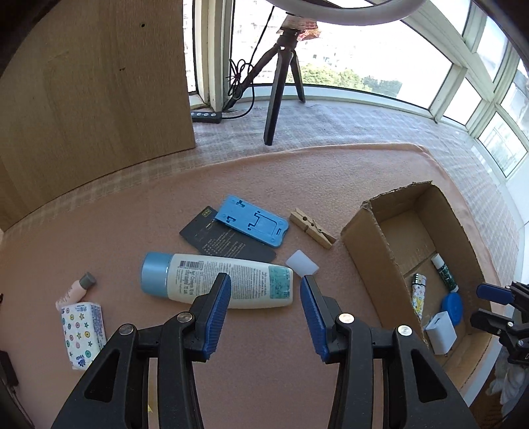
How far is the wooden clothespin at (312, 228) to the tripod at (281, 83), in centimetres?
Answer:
roughly 22.1 centimetres
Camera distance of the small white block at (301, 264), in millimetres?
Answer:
roughly 200 millimetres
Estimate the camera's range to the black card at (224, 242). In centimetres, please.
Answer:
roughly 21.3 centimetres
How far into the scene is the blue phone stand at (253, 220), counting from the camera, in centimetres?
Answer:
roughly 22.3 centimetres
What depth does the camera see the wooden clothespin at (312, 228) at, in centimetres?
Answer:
roughly 22.0 centimetres
